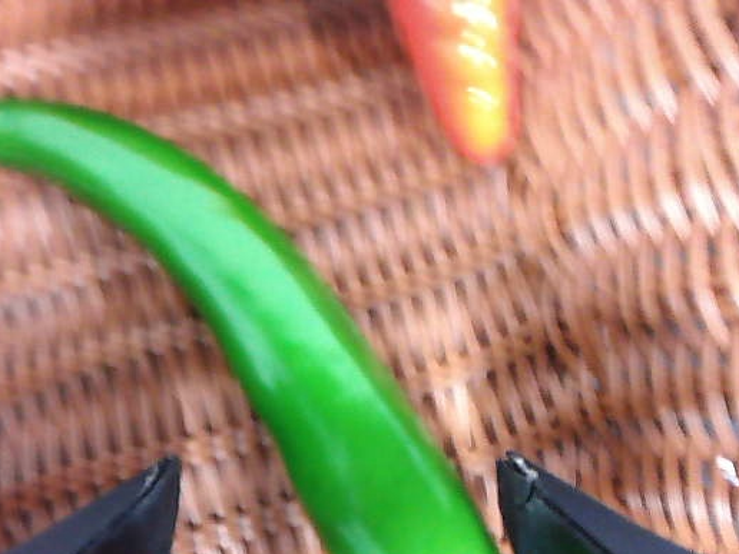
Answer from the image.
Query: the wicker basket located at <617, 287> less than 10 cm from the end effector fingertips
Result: yes
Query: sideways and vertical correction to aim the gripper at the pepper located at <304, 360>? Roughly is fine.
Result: left: 1 cm, then up: 3 cm
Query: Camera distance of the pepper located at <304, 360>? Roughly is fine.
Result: around 12 cm
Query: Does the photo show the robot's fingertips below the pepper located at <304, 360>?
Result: yes
